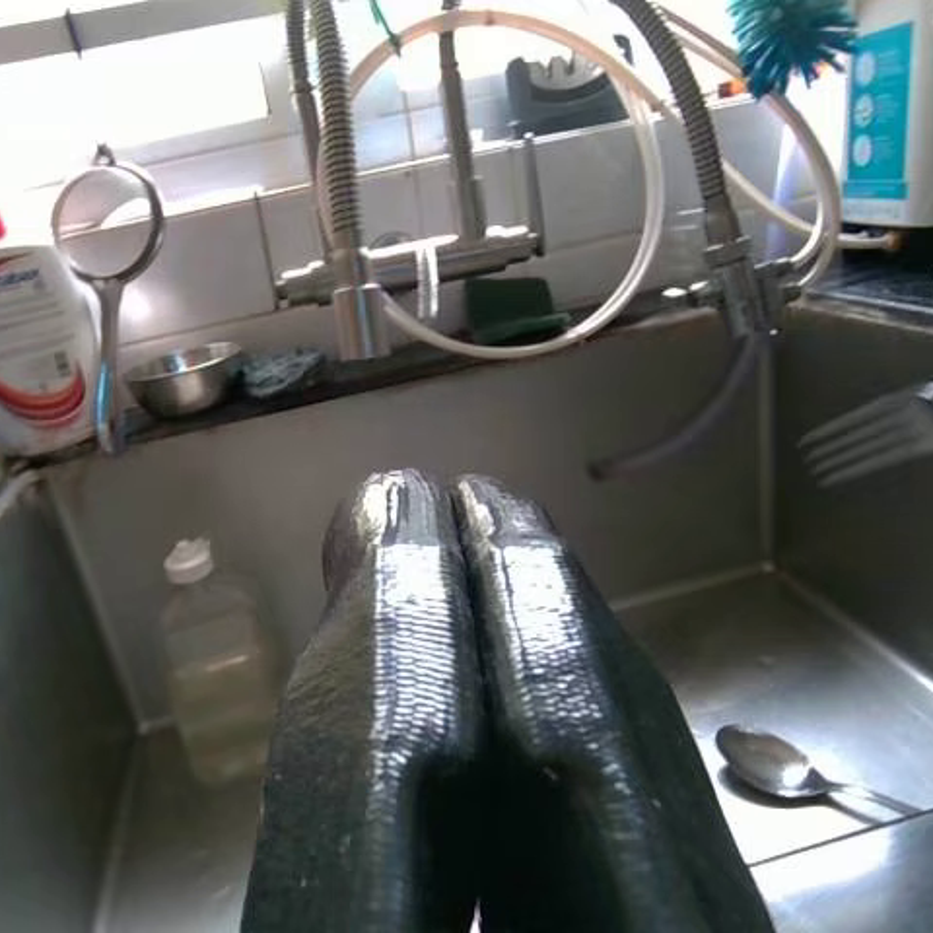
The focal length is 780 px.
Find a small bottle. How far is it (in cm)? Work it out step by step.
Location: (222, 694)
Edges: (169, 667), (267, 651)
Size in pixels = sqrt((267 - 169)**2 + (667 - 651)**2) = 99 px
Physical size ~ 6.4 cm
Depth = focal length * physical size / size in pixels = 780 * 6.4 / 99 = 50.4 cm
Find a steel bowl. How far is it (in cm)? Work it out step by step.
Location: (179, 383)
Edges: (134, 396), (239, 366)
Size in pixels = sqrt((239 - 134)**2 + (396 - 366)**2) = 109 px
Physical size ~ 7.3 cm
Depth = focal length * physical size / size in pixels = 780 * 7.3 / 109 = 52.2 cm
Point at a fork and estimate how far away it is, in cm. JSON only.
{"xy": [932, 426], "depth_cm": 43.2}
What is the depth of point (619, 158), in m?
0.56
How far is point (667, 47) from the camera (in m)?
0.41
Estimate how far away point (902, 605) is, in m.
0.49
